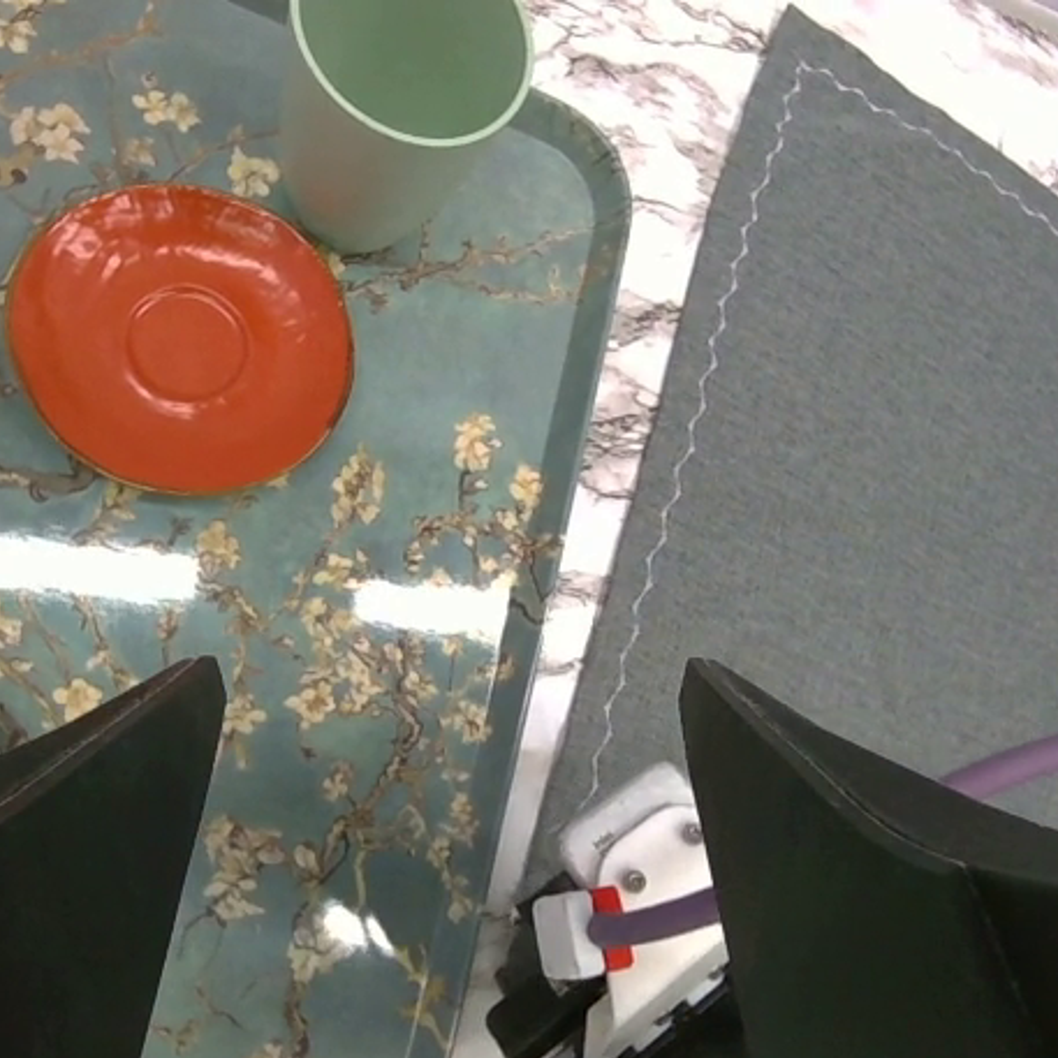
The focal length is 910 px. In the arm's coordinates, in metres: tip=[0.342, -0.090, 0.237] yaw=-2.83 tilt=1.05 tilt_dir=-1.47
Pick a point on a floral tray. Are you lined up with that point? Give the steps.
Floral tray: at (366, 591)
Going straight down, the gripper lands at: (283, 688)
Error right in the picture ≈ 0.031 m
Error up in the picture ≈ 0.038 m
Picture right, in the arm's axes = (cos(yaw), sin(yaw)) = (cos(-2.83), sin(-2.83)) = (-0.952, -0.307)
Picture up, in the arm's axes = (-sin(yaw), cos(yaw)) = (0.307, -0.952)
Move = error right · picture right + error up · picture up = 0.031 · (-0.952, -0.307) + 0.038 · (0.307, -0.952) = (-0.018, -0.046) m
Goal = tip + move = (0.342, -0.090) + (-0.018, -0.046) = (0.324, -0.136) m
Distance to move = √((-0.018)² + (-0.046)²) = 0.049 m
Lined up (within 0.02 m)? 0.049 ≥ 0.02, so no
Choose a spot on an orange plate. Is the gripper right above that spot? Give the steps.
Orange plate: at (181, 336)
Going straight down, the gripper lands at: (283, 688)
Error right in the picture ≈ -0.043 m
Error up in the picture ≈ 0.128 m
Picture right, in the arm's axes = (cos(yaw), sin(yaw)) = (cos(-2.83), sin(-2.83)) = (-0.952, -0.307)
Picture up, in the arm's axes = (-sin(yaw), cos(yaw)) = (0.307, -0.952)
Move = error right · picture right + error up · picture up = -0.043 · (-0.952, -0.307) + 0.128 · (0.307, -0.952) = (0.080, -0.109) m
Goal = tip + move = (0.342, -0.090) + (0.080, -0.109) = (0.422, -0.199) m
Distance to move = √(0.080² + (-0.109)²) = 0.135 m
Lined up (within 0.02 m)? 0.135 ≥ 0.02, so no
